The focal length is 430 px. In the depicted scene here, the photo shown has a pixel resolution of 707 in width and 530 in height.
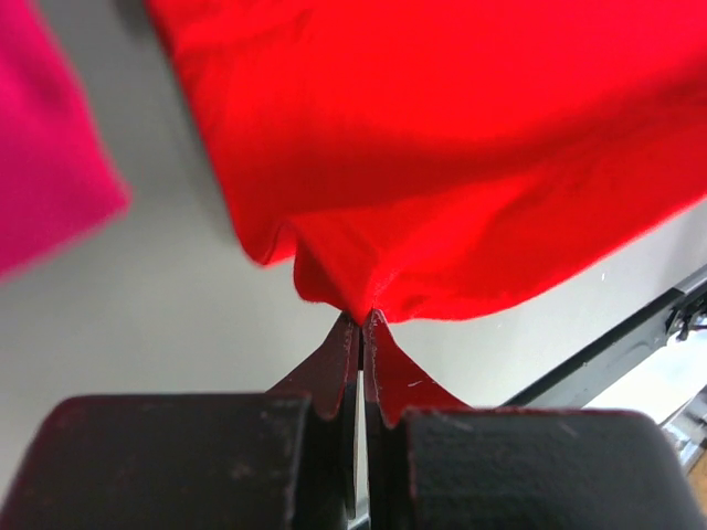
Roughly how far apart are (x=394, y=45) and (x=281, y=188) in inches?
3.01

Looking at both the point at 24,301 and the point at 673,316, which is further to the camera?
the point at 673,316

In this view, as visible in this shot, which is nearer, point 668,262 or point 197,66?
point 197,66

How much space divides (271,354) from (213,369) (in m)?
0.032

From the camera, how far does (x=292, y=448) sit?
3.5 centimetres

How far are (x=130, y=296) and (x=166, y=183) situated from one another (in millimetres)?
52

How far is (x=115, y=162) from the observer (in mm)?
150

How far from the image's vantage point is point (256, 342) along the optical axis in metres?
0.232

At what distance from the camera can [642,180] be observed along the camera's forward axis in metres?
0.256

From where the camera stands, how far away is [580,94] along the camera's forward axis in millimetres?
248

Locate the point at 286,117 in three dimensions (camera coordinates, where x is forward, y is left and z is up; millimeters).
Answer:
(173, 29, 59)

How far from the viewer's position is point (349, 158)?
0.196 meters

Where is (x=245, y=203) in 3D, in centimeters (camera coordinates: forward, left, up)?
(18.3, 4.8, 2.6)

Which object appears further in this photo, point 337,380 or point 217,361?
point 217,361

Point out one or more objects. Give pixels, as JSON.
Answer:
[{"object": "crimson-pink t-shirt", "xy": [44, 166]}]

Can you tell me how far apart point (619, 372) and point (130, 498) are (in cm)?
72.1

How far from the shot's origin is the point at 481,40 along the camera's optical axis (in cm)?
20.0

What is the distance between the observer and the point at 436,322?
0.311 m
